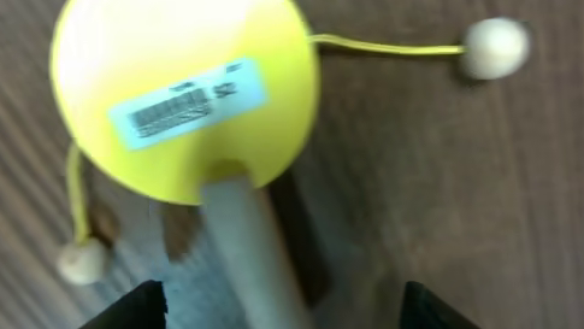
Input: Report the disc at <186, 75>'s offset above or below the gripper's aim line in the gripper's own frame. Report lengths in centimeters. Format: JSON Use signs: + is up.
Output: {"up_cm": 5.4}
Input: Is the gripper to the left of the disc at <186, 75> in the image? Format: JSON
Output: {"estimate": false}
